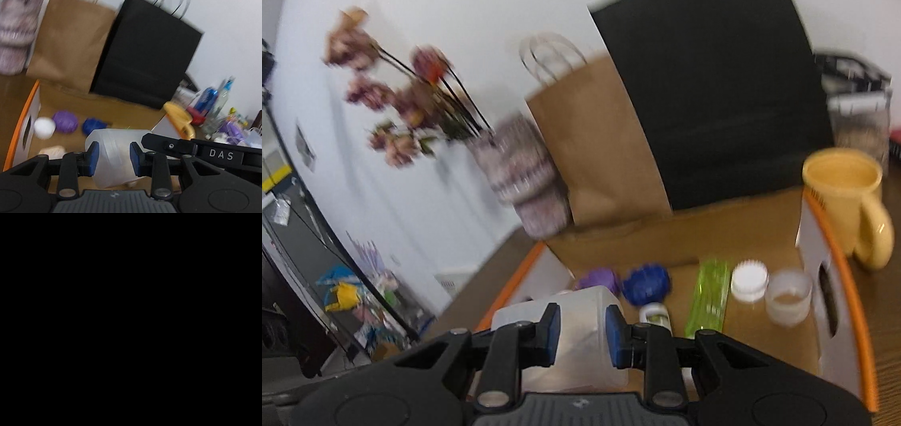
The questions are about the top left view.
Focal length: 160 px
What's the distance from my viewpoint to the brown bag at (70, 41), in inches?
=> 16.2 inches
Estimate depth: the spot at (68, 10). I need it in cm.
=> 37.9 centimetres
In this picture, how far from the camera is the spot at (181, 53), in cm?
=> 46.6 centimetres
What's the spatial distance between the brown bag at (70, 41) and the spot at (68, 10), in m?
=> 0.093 metres
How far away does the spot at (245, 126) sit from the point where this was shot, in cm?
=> 80.5 centimetres
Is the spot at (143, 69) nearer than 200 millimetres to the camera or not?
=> nope
